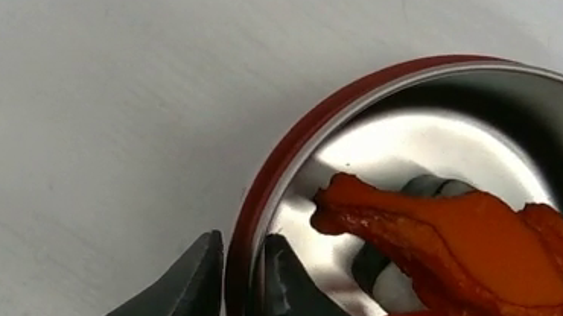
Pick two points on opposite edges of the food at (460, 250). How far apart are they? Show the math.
Actual span ≈ 3.4 cm
Opposite edges: (422, 301), (499, 200)
Apparent span = √((499 − 422)² + (301 − 200)²) = 127 px
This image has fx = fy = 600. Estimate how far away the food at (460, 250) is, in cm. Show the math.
Distance from the camera = focal length × actual span / apparent span = 600 × 3.4 / 127 = 16.1 cm
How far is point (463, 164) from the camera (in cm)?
18.3
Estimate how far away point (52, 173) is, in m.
0.18
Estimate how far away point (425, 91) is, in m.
0.17
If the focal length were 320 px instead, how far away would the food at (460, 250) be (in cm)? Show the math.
Distance from the camera = focal length × actual span / apparent span = 320 × 3.4 / 127 = 8.6 cm
